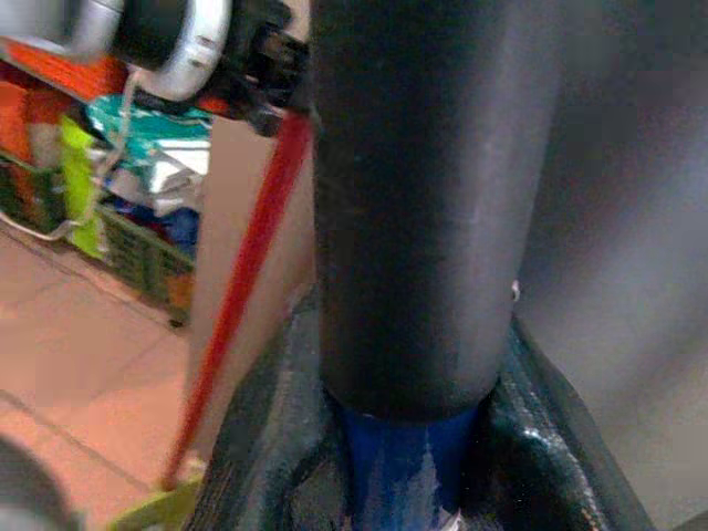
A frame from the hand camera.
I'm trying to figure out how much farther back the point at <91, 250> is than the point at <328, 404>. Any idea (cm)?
94.5
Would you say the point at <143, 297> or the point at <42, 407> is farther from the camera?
point at <143, 297>
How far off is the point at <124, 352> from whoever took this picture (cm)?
92.6
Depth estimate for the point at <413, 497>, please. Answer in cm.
6.5
